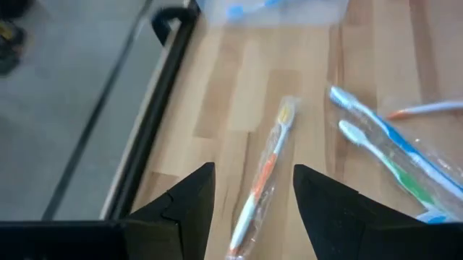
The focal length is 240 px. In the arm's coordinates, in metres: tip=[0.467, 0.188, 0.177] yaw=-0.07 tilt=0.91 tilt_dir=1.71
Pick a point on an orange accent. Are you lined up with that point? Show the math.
Orange accent: at (266, 170)
Spot straight below the gripper: (283, 225)
Gap right in the picture ≈ -0.013 m
Gap up in the picture ≈ 0.058 m
Picture right, in the arm's axes = (cos(yaw), sin(yaw)) = (cos(-0.07), sin(-0.07)) = (0.998, -0.070)
Picture up, in the arm's axes = (-sin(yaw), cos(yaw)) = (0.070, 0.998)
Move = gap right * picture right + gap up * picture up = -0.013 * (0.998, -0.070) + 0.058 * (0.070, 0.998) = (-0.009, 0.059) m
Target = tip + move = (0.467, 0.188) + (-0.009, 0.059) = (0.458, 0.247) m
Length of the move = sqrt((-0.009)^2 + 0.059^2) = 0.060 m
Lined up (within 0.02 m)? 0.060 >= 0.02, so no
